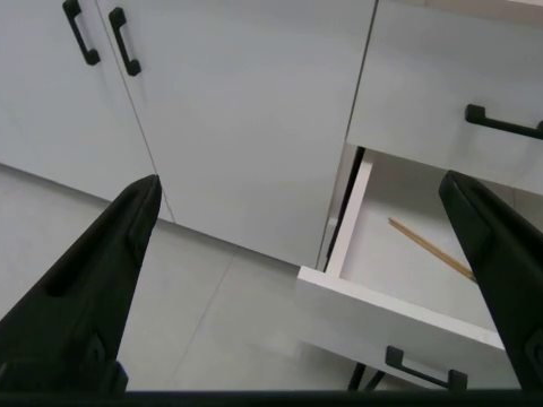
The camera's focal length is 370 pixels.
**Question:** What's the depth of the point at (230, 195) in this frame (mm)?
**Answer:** About 752 millimetres

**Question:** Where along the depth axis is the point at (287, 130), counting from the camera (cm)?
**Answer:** About 56.6 centimetres

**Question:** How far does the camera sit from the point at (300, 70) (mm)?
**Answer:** About 481 millimetres

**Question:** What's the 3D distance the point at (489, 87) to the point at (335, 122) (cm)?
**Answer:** About 19.4 centimetres

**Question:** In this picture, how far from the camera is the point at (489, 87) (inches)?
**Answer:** About 16.2 inches

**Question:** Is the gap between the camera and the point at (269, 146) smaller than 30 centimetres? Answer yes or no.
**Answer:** No

